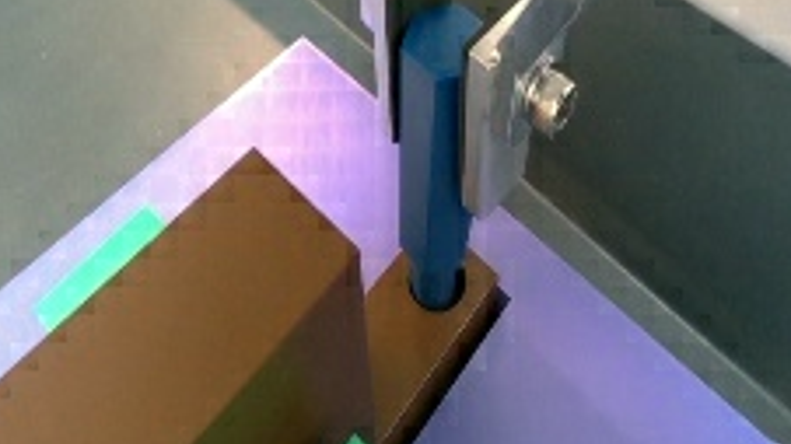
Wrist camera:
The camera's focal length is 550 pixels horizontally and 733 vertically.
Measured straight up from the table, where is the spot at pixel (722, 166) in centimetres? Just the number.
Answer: 5.2
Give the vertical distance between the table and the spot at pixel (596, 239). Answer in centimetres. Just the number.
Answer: 0.0
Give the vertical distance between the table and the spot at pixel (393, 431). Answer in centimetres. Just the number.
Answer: 6.1
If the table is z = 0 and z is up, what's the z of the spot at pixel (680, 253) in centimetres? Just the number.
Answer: 1.9
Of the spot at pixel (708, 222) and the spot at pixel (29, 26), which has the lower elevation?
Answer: spot at pixel (29, 26)
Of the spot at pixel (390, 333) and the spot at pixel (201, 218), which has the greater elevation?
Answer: spot at pixel (201, 218)
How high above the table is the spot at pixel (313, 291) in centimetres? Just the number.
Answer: 13.6
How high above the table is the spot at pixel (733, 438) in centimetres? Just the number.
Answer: 5.4
